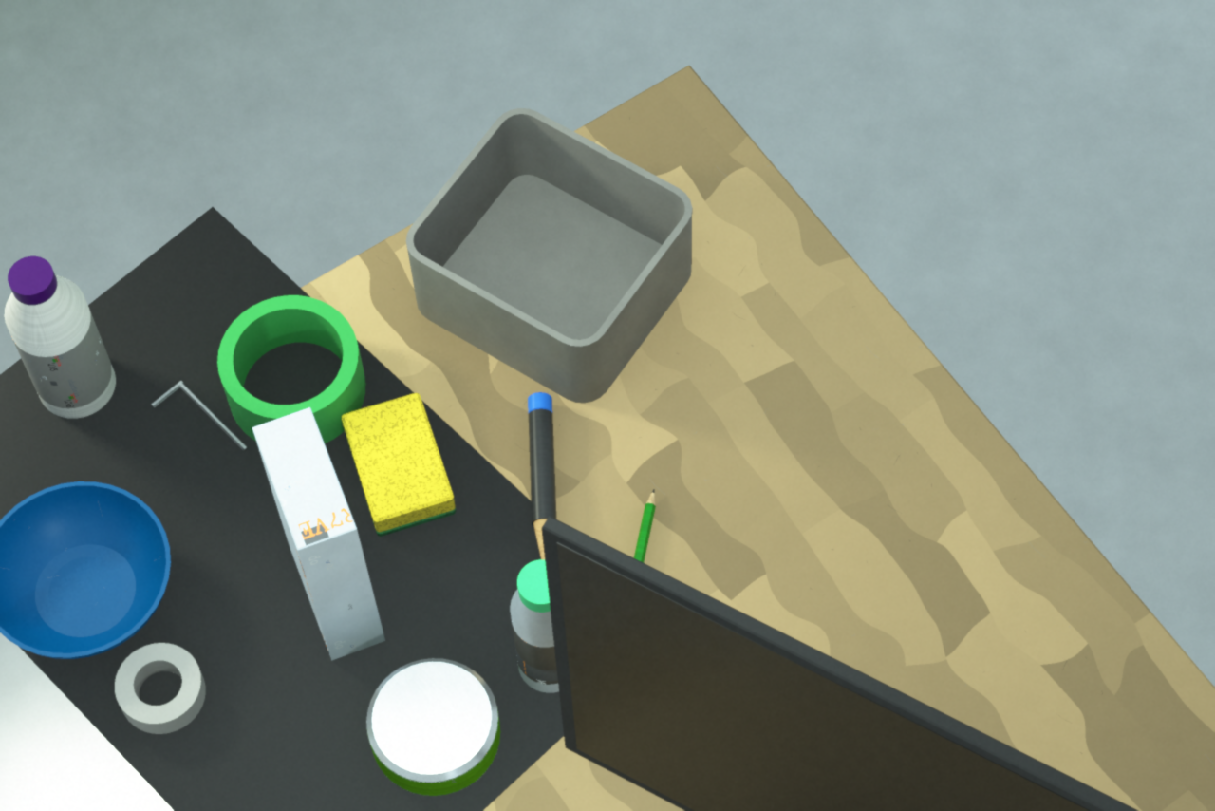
Q1. which is nearer, the marker @ (541, 462) or the surface at (697, 46)
[A] the surface at (697, 46)
[B] the marker @ (541, 462)
A1. B

Q2. Give me the direct distance from the bowl @ (80, 569) to the can @ (434, 726).
[A] 0.4ft
[B] 0.9ft
A2. B

Q3. How much distance separates the camera from the bowl @ (80, 569)?
[A] 1.2ft
[B] 5.8ft
[C] 2.7ft
[D] 12.6ft
A3. B

Q4. Estimate the distance between the camera and the can @ (434, 726).
[A] 9.1ft
[B] 25.3ft
[C] 5.5ft
[D] 15.2ft
A4. C

Q5. What depth does the camera see the surface at (659, 355) at?
[A] 3.3ft
[B] 6.0ft
[C] 10.9ft
A5. B

